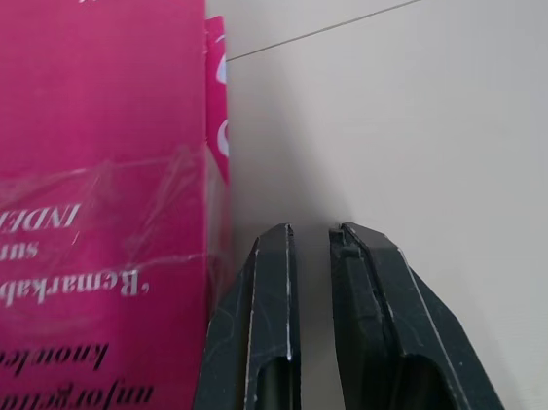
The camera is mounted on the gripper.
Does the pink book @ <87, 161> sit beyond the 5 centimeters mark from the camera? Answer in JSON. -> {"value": true}
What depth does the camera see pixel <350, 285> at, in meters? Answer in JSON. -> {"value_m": 0.068}
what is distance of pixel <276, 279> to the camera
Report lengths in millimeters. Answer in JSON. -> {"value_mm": 69}
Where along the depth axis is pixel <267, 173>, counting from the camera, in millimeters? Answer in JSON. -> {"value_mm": 110}
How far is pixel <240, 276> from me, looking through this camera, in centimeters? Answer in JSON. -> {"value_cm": 7.2}
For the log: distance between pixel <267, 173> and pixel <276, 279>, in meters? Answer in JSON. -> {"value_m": 0.047}
